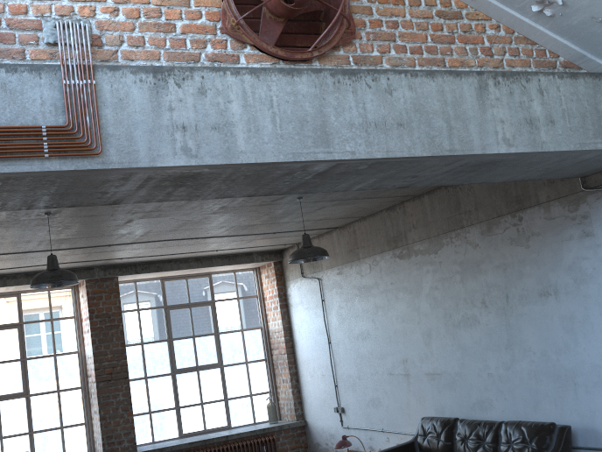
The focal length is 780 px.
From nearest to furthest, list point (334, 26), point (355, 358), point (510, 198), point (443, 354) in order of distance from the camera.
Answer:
point (334, 26)
point (510, 198)
point (443, 354)
point (355, 358)

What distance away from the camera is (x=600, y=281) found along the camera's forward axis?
7.80 meters

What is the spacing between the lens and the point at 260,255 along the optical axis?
14049mm

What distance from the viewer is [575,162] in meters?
6.94

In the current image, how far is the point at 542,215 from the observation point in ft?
27.7

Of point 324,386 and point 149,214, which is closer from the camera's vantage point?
point 149,214

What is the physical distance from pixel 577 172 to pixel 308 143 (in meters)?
3.35

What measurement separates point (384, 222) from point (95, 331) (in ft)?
16.7

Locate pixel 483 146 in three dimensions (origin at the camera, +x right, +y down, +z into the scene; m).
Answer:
(1.38, -0.60, 5.96)

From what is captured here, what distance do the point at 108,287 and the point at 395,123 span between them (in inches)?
329

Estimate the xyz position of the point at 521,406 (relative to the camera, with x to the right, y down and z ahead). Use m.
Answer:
(2.48, 2.03, 8.92)

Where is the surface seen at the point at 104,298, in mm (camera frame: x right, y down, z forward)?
(-3267, 1201, 12761)

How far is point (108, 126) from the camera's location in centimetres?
470

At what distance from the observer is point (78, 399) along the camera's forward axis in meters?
13.0

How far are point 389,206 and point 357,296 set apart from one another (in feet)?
5.61

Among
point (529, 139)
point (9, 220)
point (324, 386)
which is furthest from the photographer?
point (324, 386)

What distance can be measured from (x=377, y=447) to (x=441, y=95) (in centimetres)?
726

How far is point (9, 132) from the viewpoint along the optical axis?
4431mm

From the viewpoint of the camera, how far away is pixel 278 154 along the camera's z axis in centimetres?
518

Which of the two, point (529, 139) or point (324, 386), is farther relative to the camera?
point (324, 386)

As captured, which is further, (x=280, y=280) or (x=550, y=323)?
(x=280, y=280)

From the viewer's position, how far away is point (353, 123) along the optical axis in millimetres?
5491

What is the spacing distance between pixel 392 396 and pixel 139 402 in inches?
186
